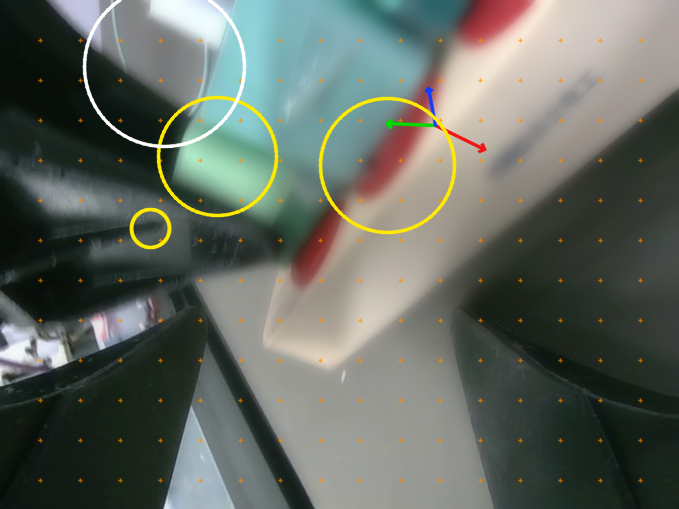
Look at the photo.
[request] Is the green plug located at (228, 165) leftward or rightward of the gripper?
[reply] Looks like left.
